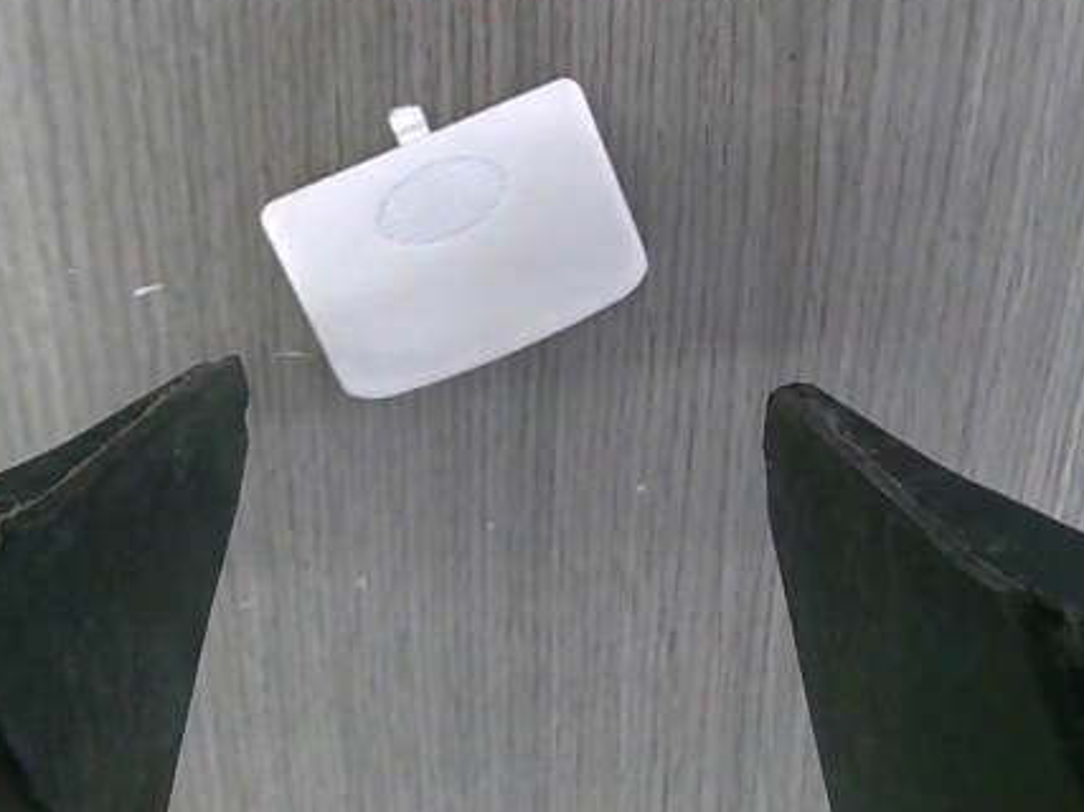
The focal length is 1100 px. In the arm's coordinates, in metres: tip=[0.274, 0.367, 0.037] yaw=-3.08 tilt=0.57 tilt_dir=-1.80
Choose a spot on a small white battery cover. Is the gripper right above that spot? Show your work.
Small white battery cover: pixel (458, 247)
Where the gripper would land: (485, 358)
Gap right in the picture: about -0.003 m
Gap up in the picture: about 0.017 m
Picture right, in the arm's axes = (cos(yaw), sin(yaw)) = (cos(-3.08), sin(-3.08)) = (-0.998, -0.062)
Picture up, in the arm's axes = (-sin(yaw), cos(yaw)) = (0.062, -0.998)
Move = gap right * picture right + gap up * picture up = -0.003 * (-0.998, -0.062) + 0.017 * (0.062, -0.998) = (0.004, -0.017) m
New position = tip + move = (0.274, 0.367) + (0.004, -0.017) = (0.278, 0.350) m
Length of the move = sqrt(0.004^2 + (-0.017)^2) = 0.017 m
Lined up (within 0.02 m)? 0.017 < 0.02, so yes
